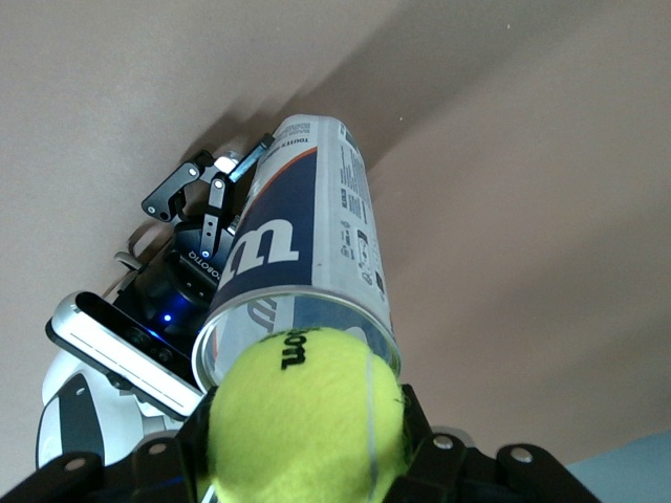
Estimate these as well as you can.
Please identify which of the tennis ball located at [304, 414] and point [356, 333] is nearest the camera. The tennis ball located at [304, 414]
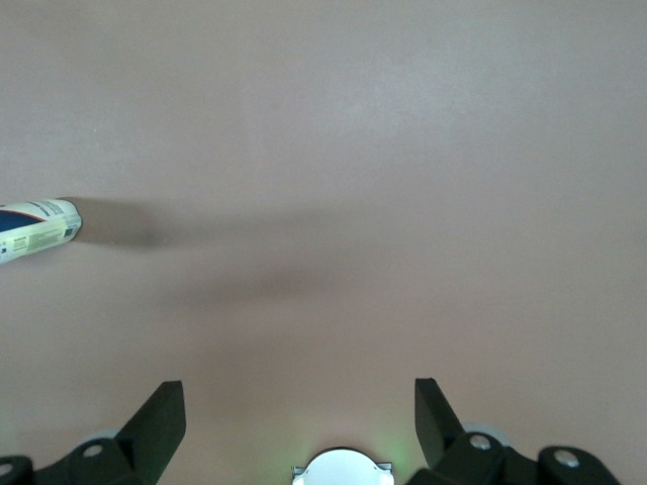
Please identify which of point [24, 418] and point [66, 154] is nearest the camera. Point [66, 154]
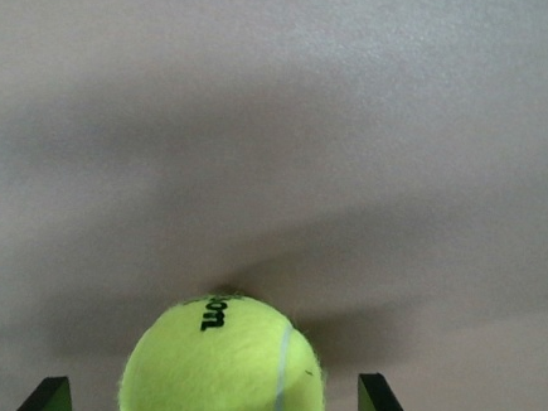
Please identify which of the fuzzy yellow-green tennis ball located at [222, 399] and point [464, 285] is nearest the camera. The fuzzy yellow-green tennis ball located at [222, 399]
